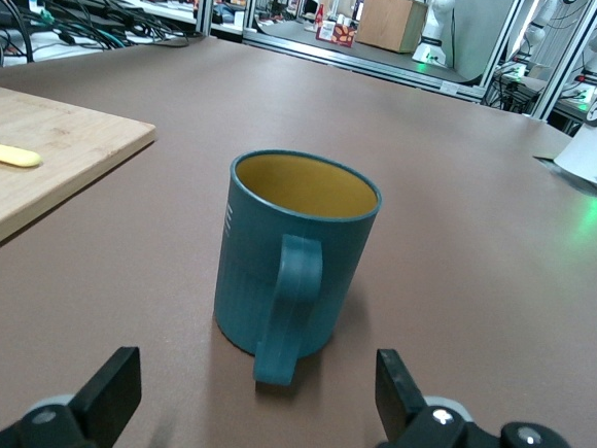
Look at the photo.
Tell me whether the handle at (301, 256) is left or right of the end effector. Right, that's it.
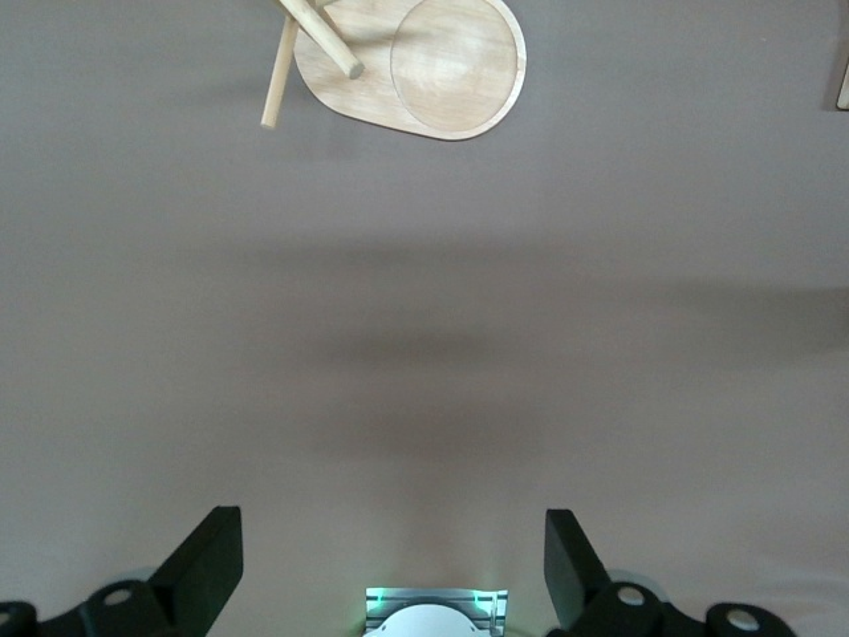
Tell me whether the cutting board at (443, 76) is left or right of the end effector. Right, that's it.
